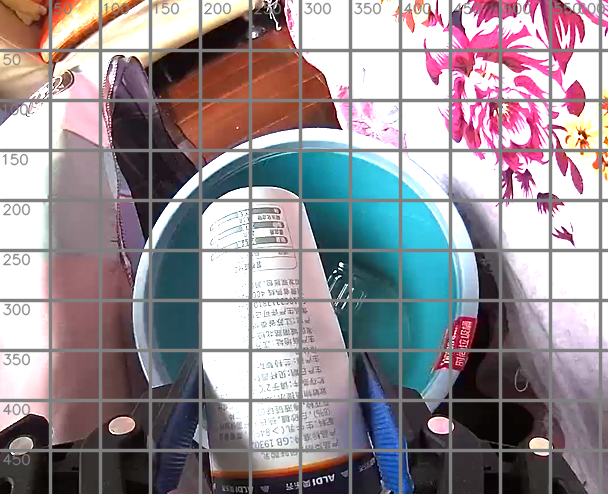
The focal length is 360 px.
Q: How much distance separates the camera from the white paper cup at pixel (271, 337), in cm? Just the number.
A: 9.6
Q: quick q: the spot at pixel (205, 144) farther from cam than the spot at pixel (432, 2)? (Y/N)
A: Y
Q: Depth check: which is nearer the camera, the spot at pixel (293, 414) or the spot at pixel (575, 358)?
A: spot at pixel (293, 414)
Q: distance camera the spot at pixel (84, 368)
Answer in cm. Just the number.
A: 18.9
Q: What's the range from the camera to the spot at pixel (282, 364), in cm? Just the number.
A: 9.2
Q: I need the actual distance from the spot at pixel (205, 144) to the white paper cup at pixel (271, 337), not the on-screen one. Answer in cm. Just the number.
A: 88.7
